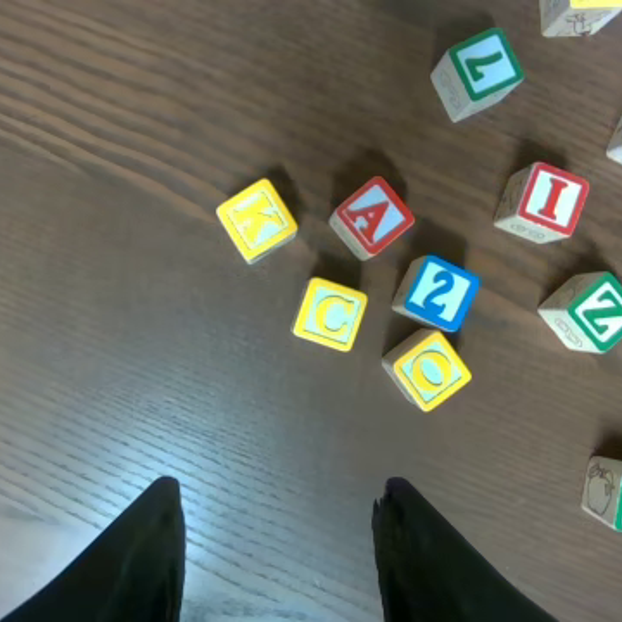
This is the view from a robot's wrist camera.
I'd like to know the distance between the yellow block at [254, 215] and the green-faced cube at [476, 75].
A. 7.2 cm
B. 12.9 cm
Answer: B
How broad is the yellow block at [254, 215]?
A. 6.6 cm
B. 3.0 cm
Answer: B
